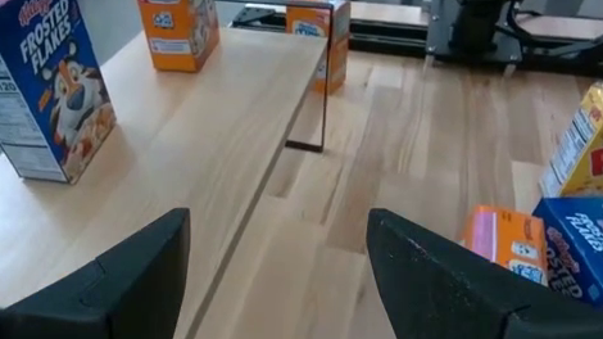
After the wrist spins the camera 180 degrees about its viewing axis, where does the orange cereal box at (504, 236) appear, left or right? left
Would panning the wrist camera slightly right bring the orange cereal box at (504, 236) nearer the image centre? yes
